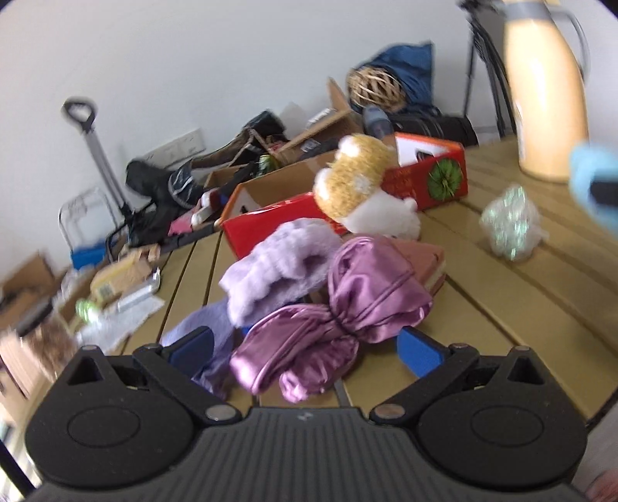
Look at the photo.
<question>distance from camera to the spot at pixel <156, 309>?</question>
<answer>357 mm</answer>
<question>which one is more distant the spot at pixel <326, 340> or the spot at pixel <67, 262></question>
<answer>the spot at pixel <67, 262></answer>
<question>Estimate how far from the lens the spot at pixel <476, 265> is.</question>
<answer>235 mm</answer>
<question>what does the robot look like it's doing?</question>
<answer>probably picking up a cloth</answer>
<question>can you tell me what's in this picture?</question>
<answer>a black two-fingered gripper is reaching toward a pile of crumpled cloths on a slatted wooden table, with a red box, a yellow and white plush toy and assorted clutter behind them.</answer>
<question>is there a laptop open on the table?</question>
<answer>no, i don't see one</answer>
